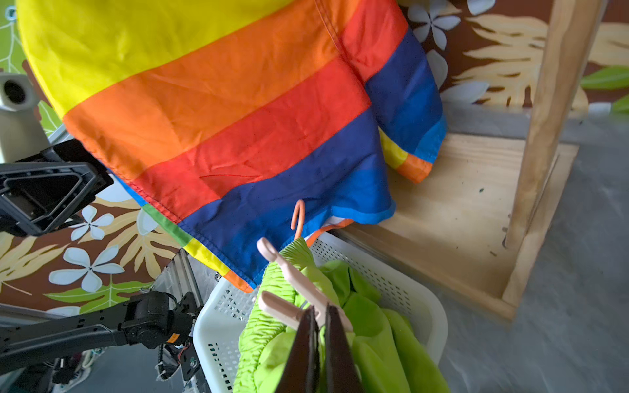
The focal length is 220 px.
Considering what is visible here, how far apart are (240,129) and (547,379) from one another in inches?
16.40

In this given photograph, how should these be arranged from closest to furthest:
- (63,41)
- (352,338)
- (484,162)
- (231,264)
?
(352,338)
(63,41)
(231,264)
(484,162)

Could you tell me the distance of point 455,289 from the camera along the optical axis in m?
0.28

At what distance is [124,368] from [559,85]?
946mm

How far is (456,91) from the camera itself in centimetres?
50.0

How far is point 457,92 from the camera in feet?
1.64

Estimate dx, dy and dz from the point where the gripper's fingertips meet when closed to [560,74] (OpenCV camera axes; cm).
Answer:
(14.0, -11.7, 3.4)

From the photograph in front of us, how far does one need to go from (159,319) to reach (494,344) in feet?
1.87

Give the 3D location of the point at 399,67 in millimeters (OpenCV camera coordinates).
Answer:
(116, -160, 295)

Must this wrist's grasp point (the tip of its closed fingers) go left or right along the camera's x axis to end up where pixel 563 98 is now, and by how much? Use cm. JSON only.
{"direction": "right", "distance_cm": 15.2}

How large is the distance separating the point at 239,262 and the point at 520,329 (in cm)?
36.9

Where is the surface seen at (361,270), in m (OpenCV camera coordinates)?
(0.067, 0.096, 0.305)

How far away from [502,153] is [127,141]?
0.50m

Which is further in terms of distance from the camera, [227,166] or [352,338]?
[227,166]

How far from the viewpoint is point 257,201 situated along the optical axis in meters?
0.29

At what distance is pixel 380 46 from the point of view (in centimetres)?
27.8

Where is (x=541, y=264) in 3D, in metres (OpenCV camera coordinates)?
(0.298, 0.084, 0.287)

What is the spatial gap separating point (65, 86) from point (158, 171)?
8.8 cm

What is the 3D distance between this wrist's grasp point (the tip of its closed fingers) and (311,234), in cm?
27.1

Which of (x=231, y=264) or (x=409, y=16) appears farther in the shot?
(x=409, y=16)

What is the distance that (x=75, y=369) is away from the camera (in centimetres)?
65.3

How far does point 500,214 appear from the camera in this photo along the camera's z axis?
0.34 meters

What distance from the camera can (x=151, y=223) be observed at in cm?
68.4

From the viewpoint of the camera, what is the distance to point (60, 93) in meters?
0.18

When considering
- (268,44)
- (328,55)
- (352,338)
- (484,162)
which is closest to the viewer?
(352,338)

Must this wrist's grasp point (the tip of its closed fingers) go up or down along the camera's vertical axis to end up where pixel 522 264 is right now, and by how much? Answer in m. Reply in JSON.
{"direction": "down", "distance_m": 0.024}

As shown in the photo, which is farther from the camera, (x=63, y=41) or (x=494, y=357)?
(x=494, y=357)
